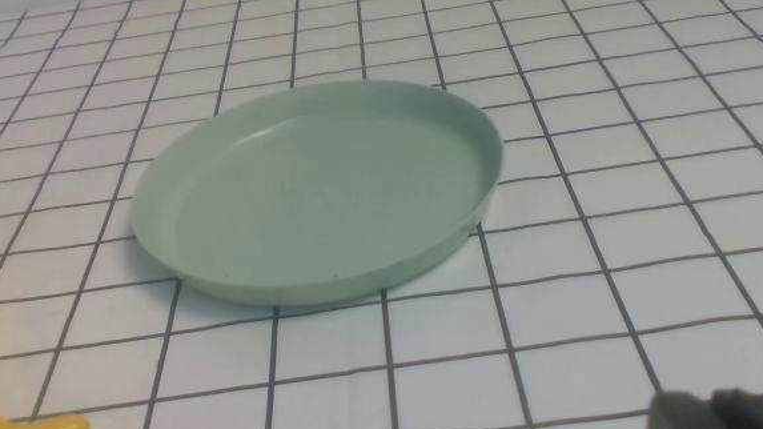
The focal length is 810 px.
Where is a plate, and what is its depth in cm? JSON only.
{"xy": [321, 193], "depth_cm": 42.9}
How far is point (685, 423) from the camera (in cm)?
10.4
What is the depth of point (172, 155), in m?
0.45
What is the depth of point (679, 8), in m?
0.55
